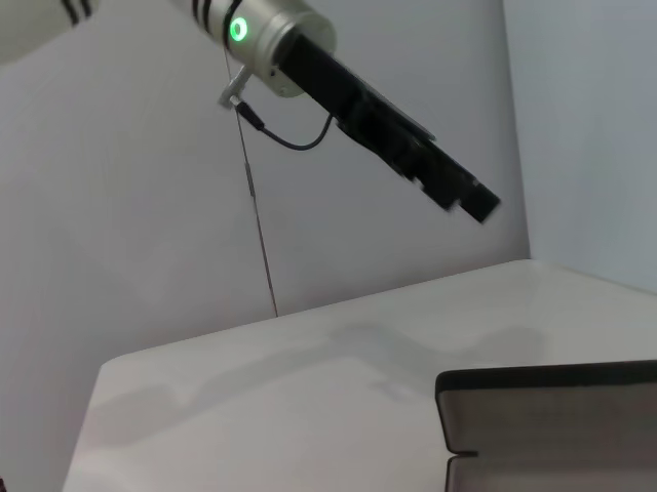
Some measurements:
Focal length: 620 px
Query: between the spot at pixel [231, 64] and the spot at pixel [476, 163] which is further from camera
Result: spot at pixel [476, 163]
Query: If you stretched a string from the spot at pixel [476, 163] straight to the spot at pixel [104, 358], how long would it be in centimeters? Number only.
Result: 59.1
Query: Give the depth of the spot at pixel [594, 231] relative to the camera. [centimeters] Number only.
Result: 80.2
Query: The spot at pixel [104, 358]: less than 200cm from camera? Write 1 for yes and 0 for no.
Result: 1
